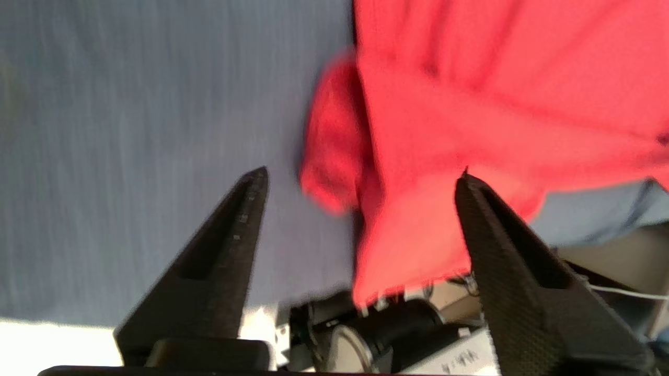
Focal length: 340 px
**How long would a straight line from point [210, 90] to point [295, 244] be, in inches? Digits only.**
4.0

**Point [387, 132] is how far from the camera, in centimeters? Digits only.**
19.8

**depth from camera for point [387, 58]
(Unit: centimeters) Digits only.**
18.6

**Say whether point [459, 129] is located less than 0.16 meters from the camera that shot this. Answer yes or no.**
No

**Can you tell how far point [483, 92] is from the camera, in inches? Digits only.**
9.5

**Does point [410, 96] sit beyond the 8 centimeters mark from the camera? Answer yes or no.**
Yes

